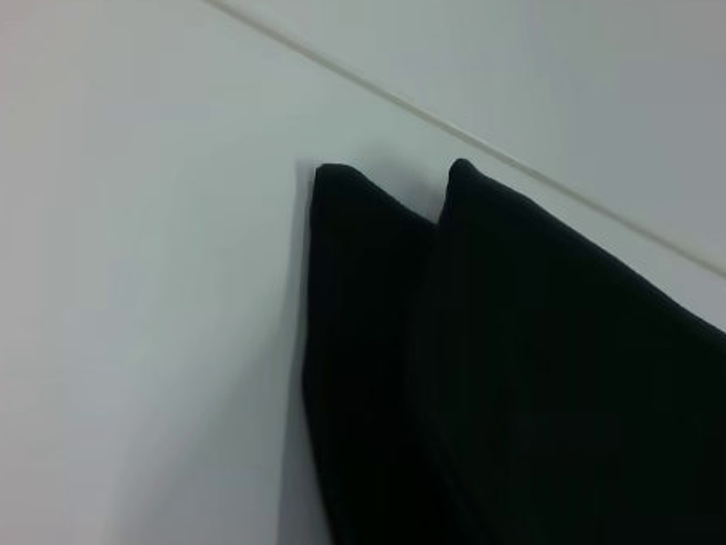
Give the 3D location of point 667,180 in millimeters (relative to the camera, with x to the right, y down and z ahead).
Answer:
(129, -39, 428)

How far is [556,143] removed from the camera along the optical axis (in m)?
0.385

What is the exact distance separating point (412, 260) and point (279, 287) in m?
0.048

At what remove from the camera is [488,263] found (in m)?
0.298

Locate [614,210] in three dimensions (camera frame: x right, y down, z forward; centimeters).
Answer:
(9.7, -2.4, 38.7)

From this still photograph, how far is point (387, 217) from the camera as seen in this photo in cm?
29.1

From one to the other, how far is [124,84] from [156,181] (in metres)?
0.031

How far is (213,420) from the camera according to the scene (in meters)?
0.223

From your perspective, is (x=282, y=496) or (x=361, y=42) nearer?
(x=282, y=496)

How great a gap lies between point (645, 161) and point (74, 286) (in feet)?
0.923

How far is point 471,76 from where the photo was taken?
1.217 ft

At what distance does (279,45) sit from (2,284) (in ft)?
0.448

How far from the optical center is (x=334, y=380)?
248 millimetres

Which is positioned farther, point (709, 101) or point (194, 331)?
point (709, 101)

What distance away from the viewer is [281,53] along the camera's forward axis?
307 mm

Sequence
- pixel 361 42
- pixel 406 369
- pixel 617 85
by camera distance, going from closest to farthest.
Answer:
pixel 406 369 → pixel 361 42 → pixel 617 85

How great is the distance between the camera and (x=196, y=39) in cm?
28.6

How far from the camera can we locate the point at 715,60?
21.08 inches

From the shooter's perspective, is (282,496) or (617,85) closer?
(282,496)

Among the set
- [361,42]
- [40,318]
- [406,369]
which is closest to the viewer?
[40,318]

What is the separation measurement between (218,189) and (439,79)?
125mm

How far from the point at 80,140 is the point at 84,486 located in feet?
0.293

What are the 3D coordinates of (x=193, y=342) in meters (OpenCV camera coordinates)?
(-0.040, 0.017, 0.230)
